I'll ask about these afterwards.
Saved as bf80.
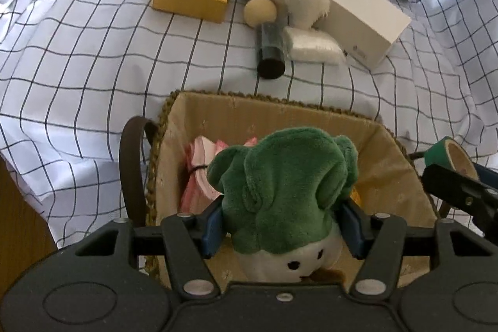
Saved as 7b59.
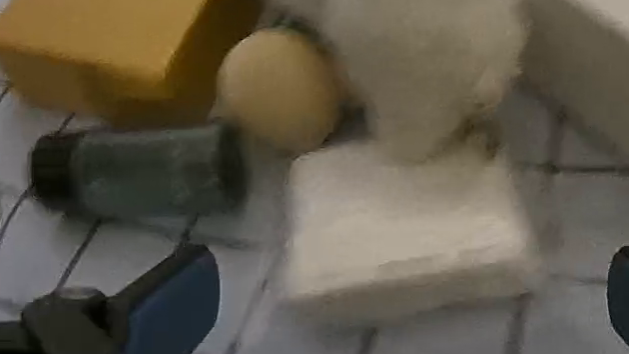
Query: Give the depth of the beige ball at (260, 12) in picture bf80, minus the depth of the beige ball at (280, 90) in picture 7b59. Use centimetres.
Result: 9.5 cm
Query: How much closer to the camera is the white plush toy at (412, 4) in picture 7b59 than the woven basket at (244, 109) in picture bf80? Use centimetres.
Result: 10.5 cm
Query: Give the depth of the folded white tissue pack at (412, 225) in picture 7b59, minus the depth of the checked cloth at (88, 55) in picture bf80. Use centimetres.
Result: -7.0 cm
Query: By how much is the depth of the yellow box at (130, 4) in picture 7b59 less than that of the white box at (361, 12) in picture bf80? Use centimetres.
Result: 7.8 cm
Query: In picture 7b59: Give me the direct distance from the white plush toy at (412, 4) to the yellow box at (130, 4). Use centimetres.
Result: 12.3 cm
